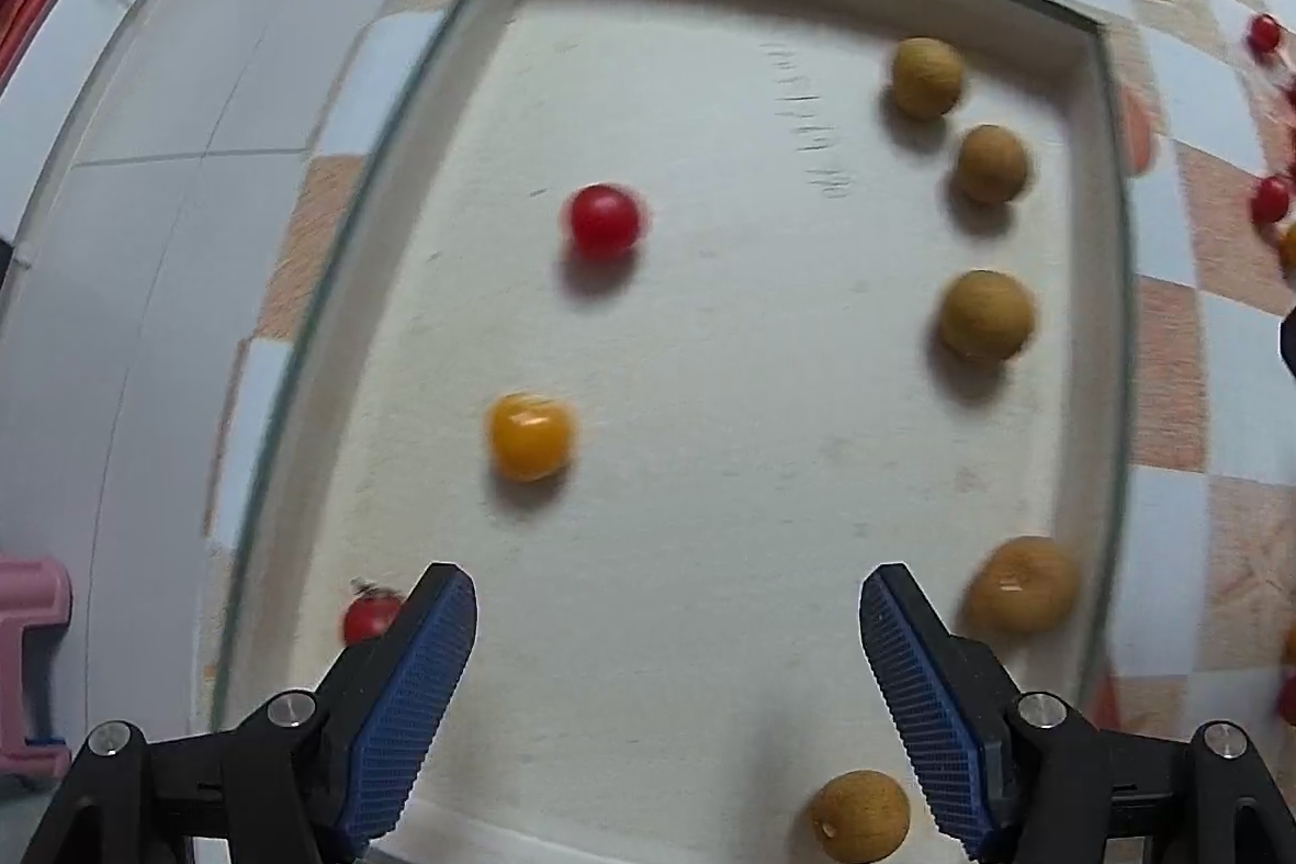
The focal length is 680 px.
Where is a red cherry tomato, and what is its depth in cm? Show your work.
Pixel: (603, 213)
Opposite edges: (571, 233), (640, 207)
Size in pixels = √((640 − 571)² + (233 − 207)²) = 74 px
Physical size ≈ 1.9 cm
Depth = focal length × physical size / size in pixels = 680 × 1.9 / 74 = 17.5 cm
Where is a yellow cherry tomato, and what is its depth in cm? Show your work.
Pixel: (529, 432)
Opposite edges: (530, 394), (530, 481)
Size in pixels = 481 − 394 = 87 px
Physical size ≈ 2.1 cm
Depth = focal length × physical size / size in pixels = 680 × 2.1 / 87 = 16.4 cm
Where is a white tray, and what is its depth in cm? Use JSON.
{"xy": [663, 689], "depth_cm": 15.9}
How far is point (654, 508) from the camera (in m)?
0.169
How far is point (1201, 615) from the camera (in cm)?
15.9
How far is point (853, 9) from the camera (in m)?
0.205
